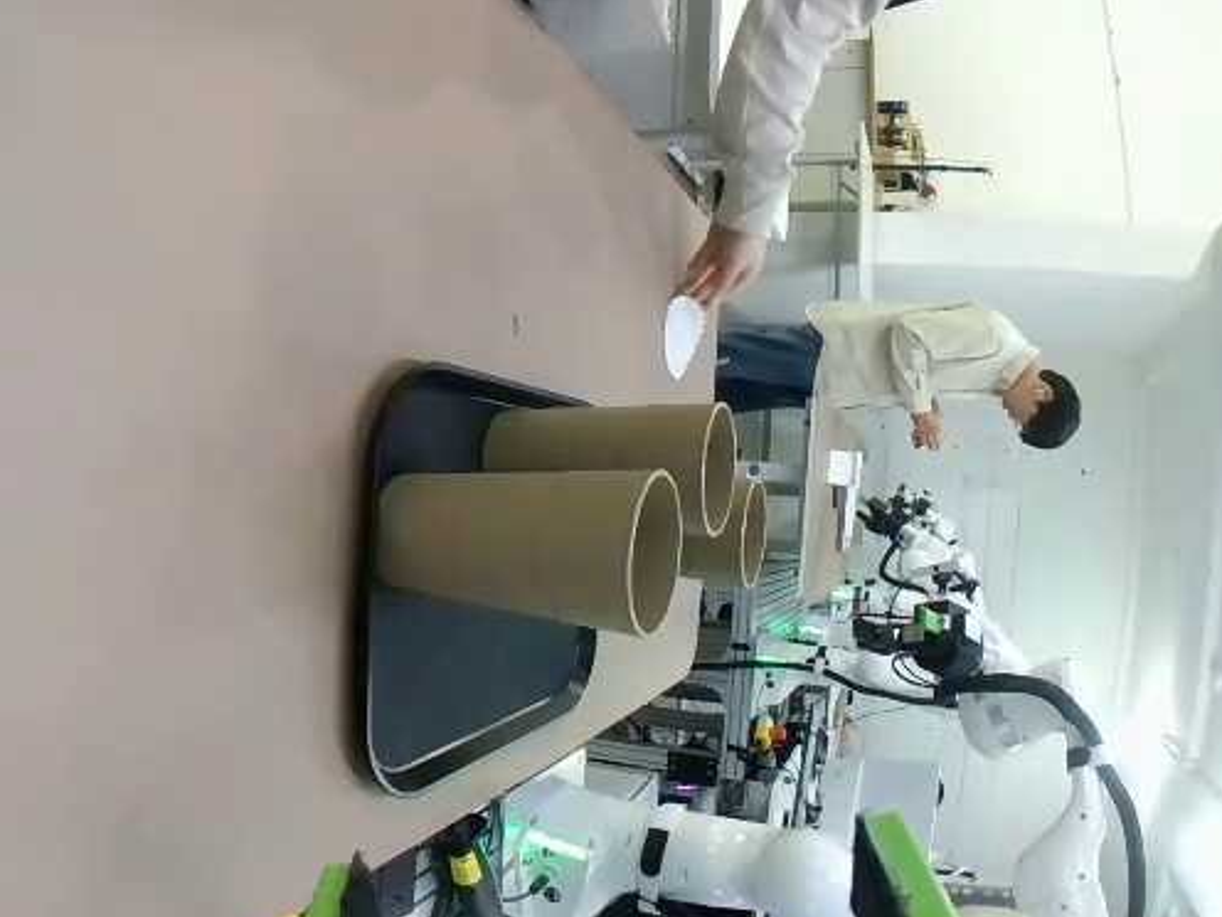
length the cup at (575, 546) please
Give it in meters. A rough figure will do. 0.17 meters.
Estimate the distance that separates the tray at (457, 679) and the cup at (575, 546). Give it in meters. A rough figure will do. 0.21 meters.
In the real world, how wide is the cup at (575, 546) (meters)? A rough figure will do. 0.07 meters.
